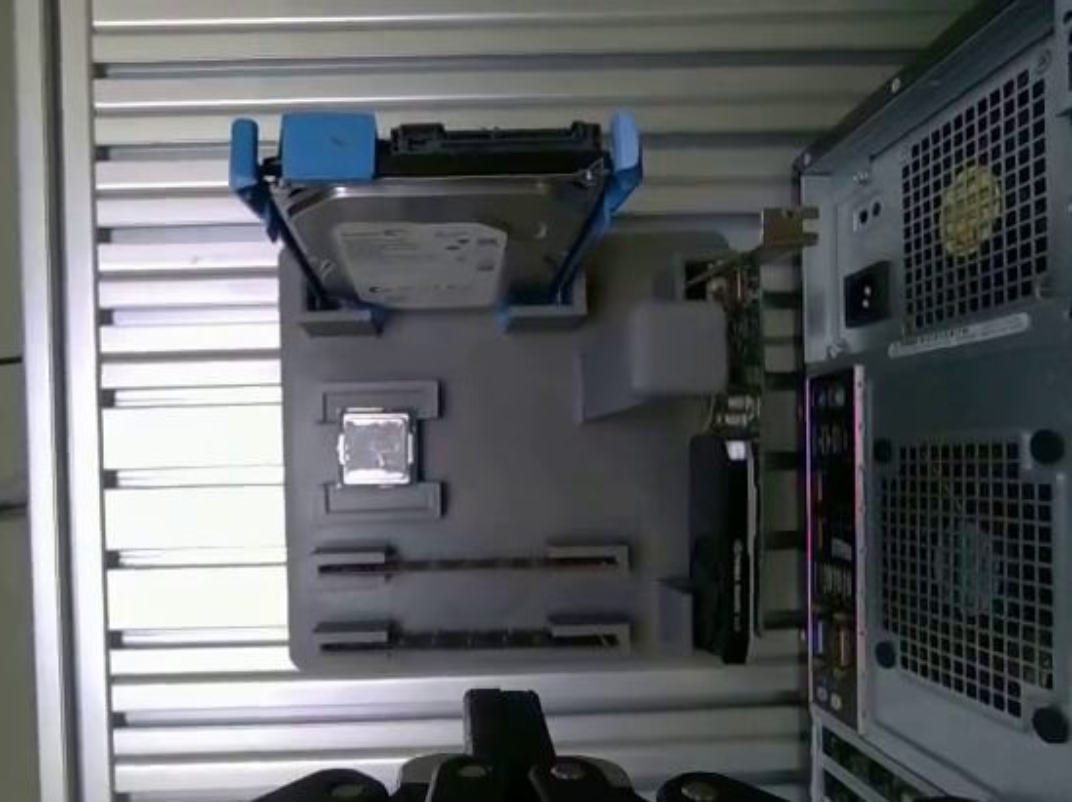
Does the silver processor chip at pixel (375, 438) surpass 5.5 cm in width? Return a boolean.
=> false
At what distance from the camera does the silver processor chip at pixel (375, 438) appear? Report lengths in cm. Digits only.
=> 35.6
